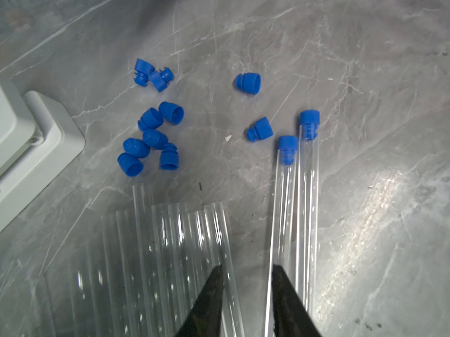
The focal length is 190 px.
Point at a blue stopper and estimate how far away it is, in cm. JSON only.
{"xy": [309, 117], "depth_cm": 15.0}
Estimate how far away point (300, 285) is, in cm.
14.7
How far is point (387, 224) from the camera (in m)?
0.143
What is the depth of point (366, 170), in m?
0.150
